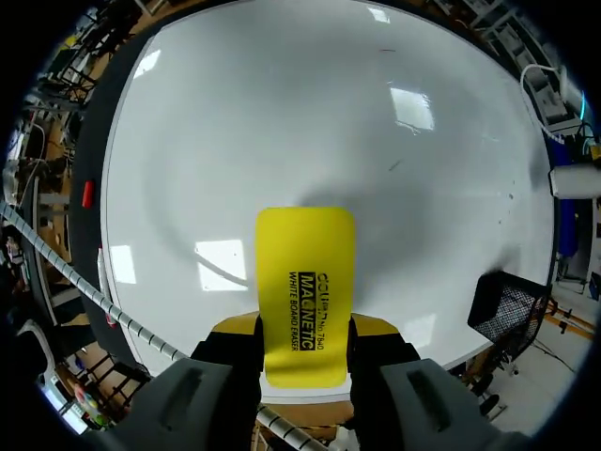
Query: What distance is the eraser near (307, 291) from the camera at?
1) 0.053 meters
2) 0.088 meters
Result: 2)
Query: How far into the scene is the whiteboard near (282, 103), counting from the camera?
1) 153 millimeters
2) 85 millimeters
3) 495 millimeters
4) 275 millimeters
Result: 1)
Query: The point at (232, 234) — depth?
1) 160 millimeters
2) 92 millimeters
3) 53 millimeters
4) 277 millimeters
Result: 1)
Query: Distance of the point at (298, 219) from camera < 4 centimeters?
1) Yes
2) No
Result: 2)
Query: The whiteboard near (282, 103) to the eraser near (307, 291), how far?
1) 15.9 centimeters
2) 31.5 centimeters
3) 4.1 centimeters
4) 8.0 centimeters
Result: 1)
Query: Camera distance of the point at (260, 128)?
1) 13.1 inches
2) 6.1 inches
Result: 2)
